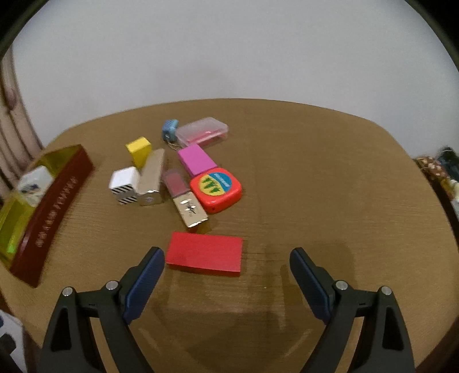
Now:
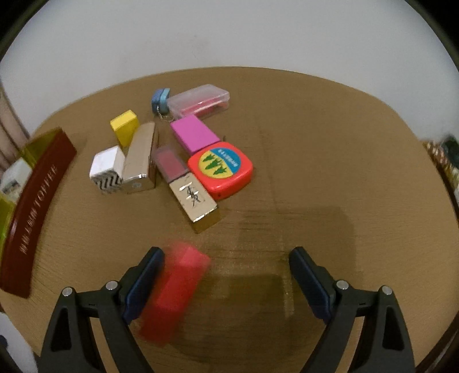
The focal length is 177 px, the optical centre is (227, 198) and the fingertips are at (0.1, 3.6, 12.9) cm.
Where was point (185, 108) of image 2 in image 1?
[190, 138]
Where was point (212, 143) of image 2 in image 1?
[211, 168]
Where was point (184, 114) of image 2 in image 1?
[189, 144]
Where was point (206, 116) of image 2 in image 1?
[207, 145]
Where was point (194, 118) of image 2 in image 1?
[197, 147]
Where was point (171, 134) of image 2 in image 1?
[178, 159]
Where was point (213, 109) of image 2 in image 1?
[213, 140]
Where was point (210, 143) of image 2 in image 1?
[208, 168]
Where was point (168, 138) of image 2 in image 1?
[175, 163]
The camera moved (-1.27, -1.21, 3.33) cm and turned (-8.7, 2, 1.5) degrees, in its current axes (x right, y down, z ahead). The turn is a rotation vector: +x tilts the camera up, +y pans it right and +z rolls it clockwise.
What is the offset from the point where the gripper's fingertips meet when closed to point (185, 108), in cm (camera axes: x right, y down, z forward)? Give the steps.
In image 1: (190, 138)
Lens distortion: too large to triangulate
Depth by eye: about 16.4 cm
Right of the camera: about -4.4 cm
Down from the camera: about -9.5 cm
Offset = (right, down, depth) - fingertips = (-4.4, -9.5, 16.4) - (0.1, 3.6, 12.9) = (-4.5, -13.1, 3.5) cm
If I closed now, would that point be between the fingertips? no
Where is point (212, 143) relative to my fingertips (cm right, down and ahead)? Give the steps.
In image 1: (211, 168)
Lens distortion: small
Corrected for the turn = (211, 168) rotated by (8.7, -2, -1.5) degrees = (203, 140)
Parallax in x = 203 - 212 = -9 px, too small to triangulate
Depth by eye: about 13.8 cm
Right of the camera: about -1.2 cm
Down from the camera: about -4.5 cm
Offset = (right, down, depth) - fingertips = (-1.2, -4.5, 13.8) - (0.1, 3.6, 12.9) = (-1.3, -8.1, 0.9) cm
If I closed now, would that point be between the fingertips? no
